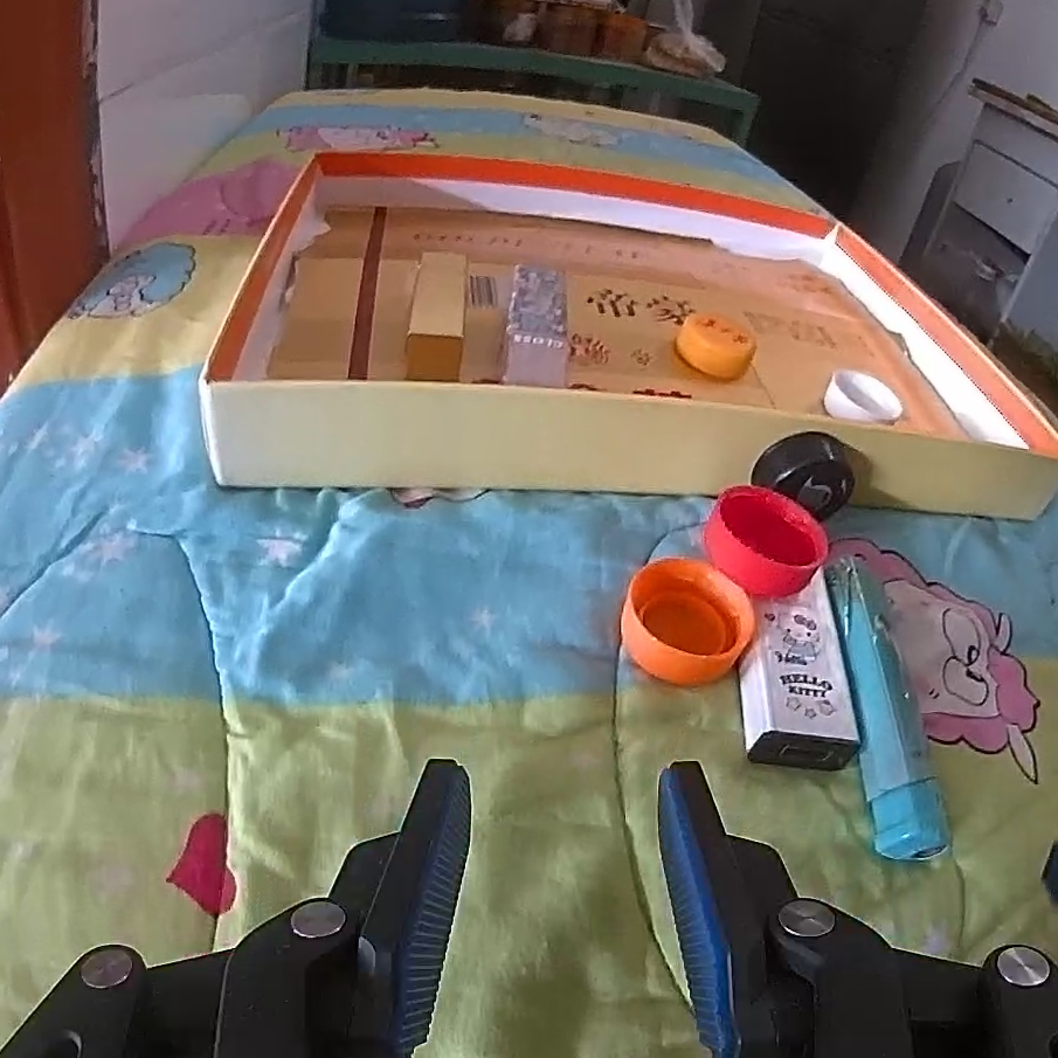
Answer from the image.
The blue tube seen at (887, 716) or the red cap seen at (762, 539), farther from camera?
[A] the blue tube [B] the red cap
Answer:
B
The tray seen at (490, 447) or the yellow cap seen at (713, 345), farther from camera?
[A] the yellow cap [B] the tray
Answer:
A
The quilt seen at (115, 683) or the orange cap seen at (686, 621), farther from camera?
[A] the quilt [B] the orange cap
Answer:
B
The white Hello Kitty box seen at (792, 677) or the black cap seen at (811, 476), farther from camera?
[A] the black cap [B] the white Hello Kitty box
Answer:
A
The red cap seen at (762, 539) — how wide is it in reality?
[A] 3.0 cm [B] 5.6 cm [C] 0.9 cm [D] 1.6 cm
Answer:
A
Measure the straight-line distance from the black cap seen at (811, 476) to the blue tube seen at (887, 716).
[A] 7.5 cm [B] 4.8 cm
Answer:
A
